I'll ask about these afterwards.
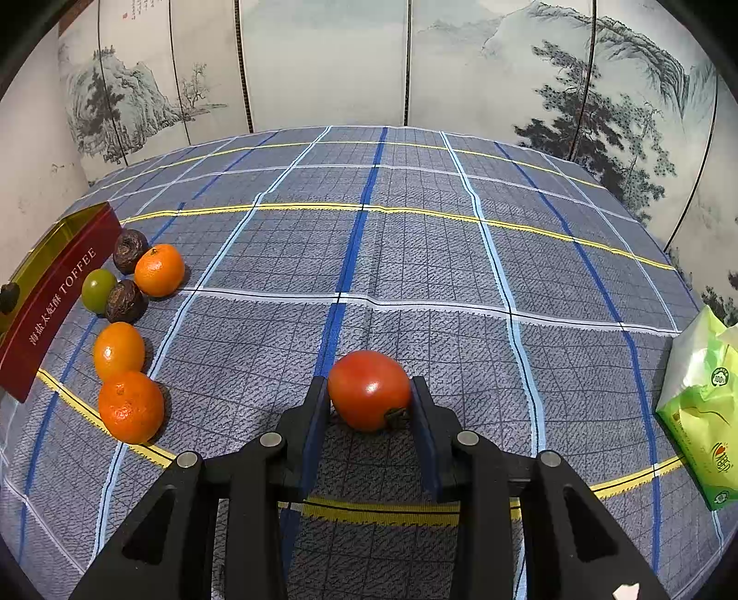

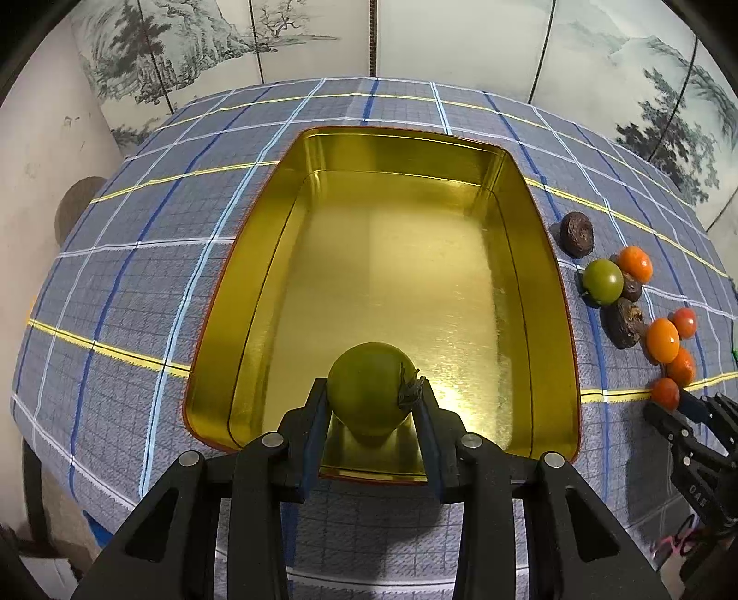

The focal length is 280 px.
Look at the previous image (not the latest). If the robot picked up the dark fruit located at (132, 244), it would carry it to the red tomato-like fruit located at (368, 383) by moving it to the right in the frame.
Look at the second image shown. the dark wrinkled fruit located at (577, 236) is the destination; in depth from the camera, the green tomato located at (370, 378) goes farther
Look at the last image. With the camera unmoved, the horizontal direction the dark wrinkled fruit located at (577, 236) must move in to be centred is left.
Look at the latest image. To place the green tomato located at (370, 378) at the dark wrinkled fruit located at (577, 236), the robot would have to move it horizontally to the right in the image.
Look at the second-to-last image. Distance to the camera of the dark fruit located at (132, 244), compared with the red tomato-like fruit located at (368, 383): farther.
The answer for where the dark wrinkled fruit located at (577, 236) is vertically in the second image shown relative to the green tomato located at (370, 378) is up.
